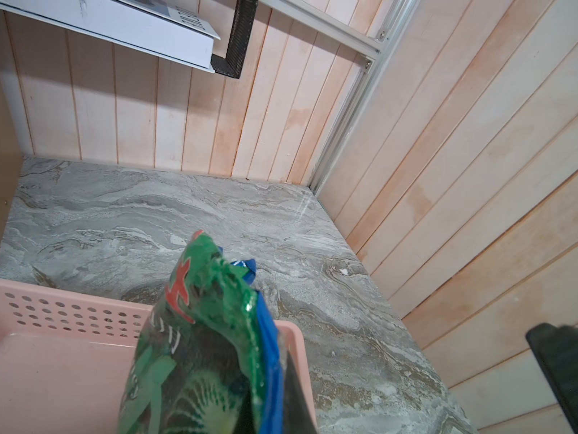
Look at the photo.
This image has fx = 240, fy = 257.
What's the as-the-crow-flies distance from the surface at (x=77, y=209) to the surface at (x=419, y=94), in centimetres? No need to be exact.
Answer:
About 71 centimetres
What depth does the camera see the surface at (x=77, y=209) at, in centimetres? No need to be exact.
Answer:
About 39 centimetres
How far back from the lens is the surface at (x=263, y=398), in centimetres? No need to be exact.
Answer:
About 6 centimetres
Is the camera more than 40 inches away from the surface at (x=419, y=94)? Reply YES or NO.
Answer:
NO
